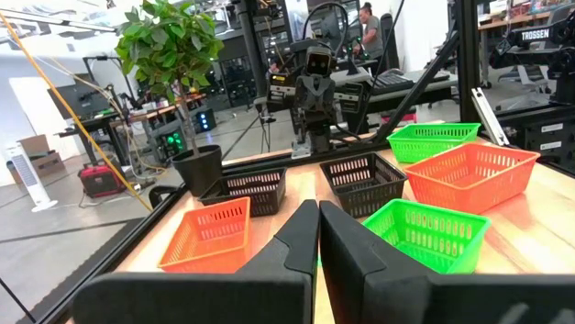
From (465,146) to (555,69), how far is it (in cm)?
38.5

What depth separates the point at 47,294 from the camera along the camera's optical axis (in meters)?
1.915

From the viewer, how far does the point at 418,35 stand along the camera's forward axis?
3533mm

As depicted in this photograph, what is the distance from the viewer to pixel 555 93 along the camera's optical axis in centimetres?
67.9

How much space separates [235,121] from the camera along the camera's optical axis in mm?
4717

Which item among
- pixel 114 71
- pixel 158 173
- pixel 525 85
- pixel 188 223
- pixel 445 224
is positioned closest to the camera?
pixel 445 224

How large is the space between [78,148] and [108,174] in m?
1.625

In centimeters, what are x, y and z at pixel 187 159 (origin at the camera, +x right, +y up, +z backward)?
(-22.5, 0.6, -66.8)

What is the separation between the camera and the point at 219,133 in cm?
444.3

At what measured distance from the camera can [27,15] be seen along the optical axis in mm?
3818

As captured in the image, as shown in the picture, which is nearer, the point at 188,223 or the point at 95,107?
the point at 188,223

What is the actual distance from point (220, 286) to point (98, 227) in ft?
10.970

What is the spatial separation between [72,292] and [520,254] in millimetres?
570

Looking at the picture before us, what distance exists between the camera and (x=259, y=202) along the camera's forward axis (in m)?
0.518

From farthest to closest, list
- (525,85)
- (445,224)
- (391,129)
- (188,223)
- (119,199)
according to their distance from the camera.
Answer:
1. (119,199)
2. (525,85)
3. (391,129)
4. (188,223)
5. (445,224)

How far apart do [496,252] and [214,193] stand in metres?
0.468

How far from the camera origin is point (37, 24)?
12.777 feet

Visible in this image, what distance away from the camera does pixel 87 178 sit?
138.87 inches

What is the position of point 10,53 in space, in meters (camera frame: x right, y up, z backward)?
(-4.010, 1.567, -4.283)

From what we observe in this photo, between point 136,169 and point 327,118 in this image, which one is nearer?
point 327,118

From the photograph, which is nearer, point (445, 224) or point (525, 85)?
point (445, 224)

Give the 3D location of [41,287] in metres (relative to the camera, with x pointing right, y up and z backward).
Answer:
(-1.679, -0.858, -2.004)

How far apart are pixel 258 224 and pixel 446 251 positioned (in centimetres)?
29.8
